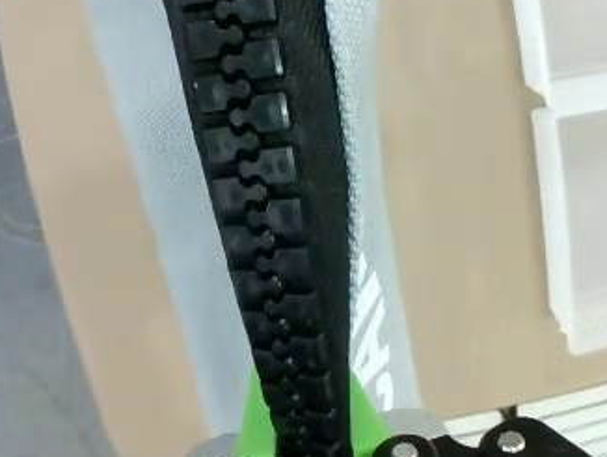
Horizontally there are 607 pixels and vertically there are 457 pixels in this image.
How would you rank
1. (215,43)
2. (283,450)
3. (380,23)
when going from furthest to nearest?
(380,23), (283,450), (215,43)

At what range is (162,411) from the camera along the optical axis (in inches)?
24.31

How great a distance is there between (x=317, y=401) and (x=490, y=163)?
1.621 ft

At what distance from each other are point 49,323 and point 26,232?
8.77 inches

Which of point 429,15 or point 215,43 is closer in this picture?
point 215,43

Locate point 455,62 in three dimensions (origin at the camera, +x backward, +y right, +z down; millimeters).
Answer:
(-562, 132, -142)

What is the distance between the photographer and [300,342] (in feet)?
0.397

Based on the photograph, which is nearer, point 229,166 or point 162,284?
point 229,166

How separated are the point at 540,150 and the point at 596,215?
0.341 feet

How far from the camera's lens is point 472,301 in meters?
0.611

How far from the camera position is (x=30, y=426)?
1.540 metres

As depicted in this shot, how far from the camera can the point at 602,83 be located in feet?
1.921

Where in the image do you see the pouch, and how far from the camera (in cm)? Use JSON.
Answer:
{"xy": [250, 110], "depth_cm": 10.5}

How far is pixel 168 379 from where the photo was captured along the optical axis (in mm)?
609

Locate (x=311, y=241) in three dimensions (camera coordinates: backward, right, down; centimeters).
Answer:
(-11.4, 0.1, 0.2)

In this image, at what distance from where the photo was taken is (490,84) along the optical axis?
0.570 m

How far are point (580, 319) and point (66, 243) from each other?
19.41 inches

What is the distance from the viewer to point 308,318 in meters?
0.119
